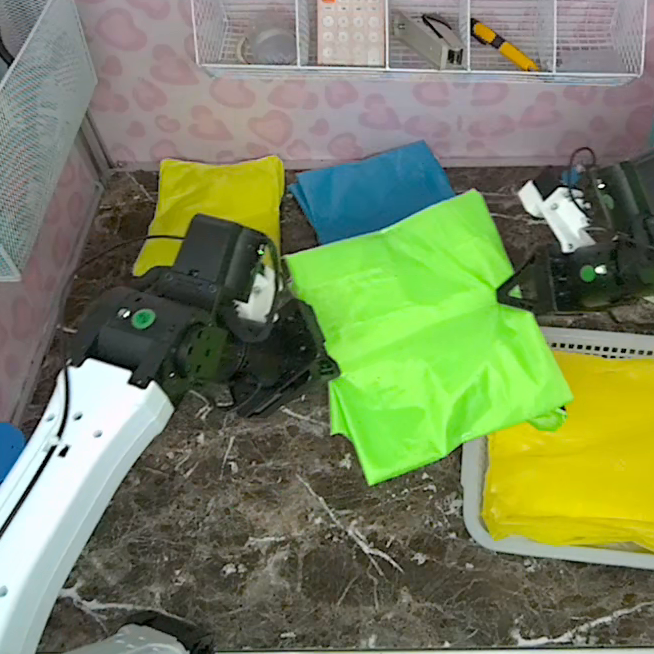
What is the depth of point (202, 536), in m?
0.860
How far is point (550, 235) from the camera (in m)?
0.716
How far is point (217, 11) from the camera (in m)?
1.028
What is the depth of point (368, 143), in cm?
124.0
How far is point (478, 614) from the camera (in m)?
0.806
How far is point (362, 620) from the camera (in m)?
0.800
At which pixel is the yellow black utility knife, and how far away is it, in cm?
(483, 31), 101.1 cm
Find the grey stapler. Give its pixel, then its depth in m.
(440, 45), 0.908 m
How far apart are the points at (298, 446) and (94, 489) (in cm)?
49.2
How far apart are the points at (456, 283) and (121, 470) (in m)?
0.398
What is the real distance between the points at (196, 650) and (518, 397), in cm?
36.7
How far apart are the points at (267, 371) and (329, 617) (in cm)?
34.7
